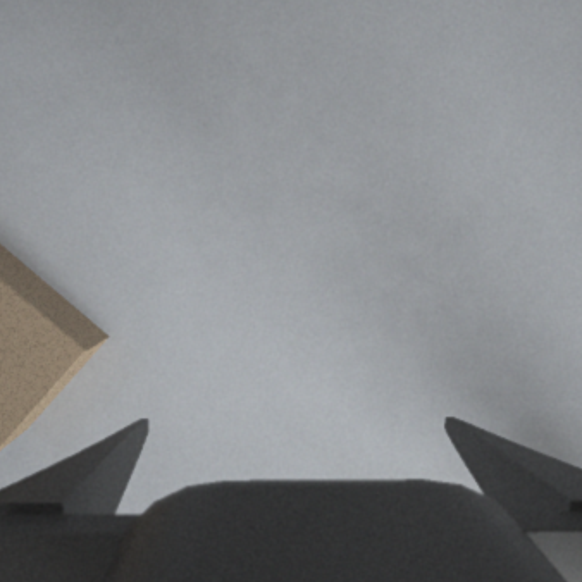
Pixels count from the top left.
Q1. Find the distance between the spot at pixel (352, 350) and the camera.
A1. 23.3 cm

Q2. depth from camera for the spot at pixel (563, 264)
A2. 23.5 cm

Q3. Tell me if the spot at pixel (472, 93) is nearer to the camera than 40 cm. Yes or no?
A3. yes

Q4. Now find how far the spot at pixel (577, 109) is from the spot at pixel (472, 93).
A4. 5.6 cm

Q5. I want to know how far the spot at pixel (328, 272) is from the spot at pixel (376, 474).
A5. 12.7 cm

Q6. I need to know if the spot at pixel (376, 474) is closer than 38 cm to the camera. Yes or no?
A6. yes

Q7. Taking depth into account, what's the distance between the spot at pixel (563, 264) and the spot at pixel (231, 155)?
A7. 19.2 cm

Q8. Depth to the spot at pixel (577, 109), please.
A8. 22.6 cm

